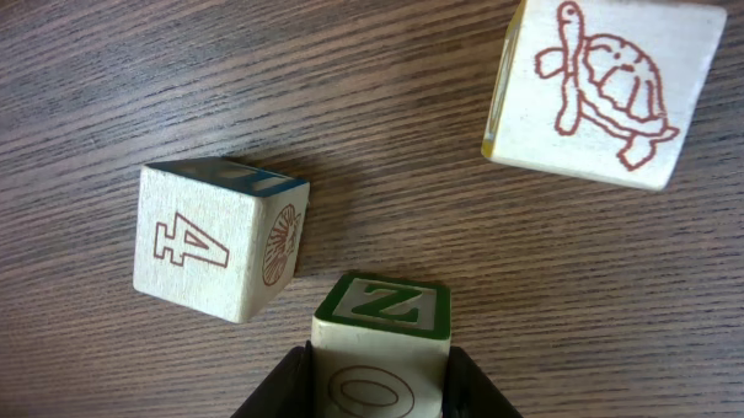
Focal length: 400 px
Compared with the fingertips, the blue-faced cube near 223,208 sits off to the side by 3.2 cm left.
